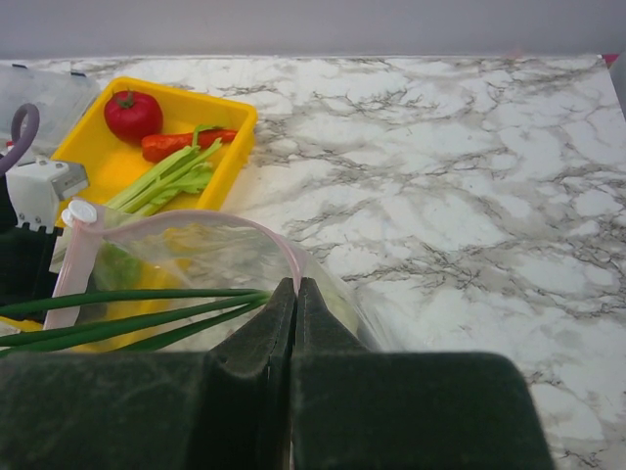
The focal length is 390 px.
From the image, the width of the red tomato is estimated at 7.7 cm.
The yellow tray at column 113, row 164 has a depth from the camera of 58.4 cm.
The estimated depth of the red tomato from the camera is 54.5 cm.
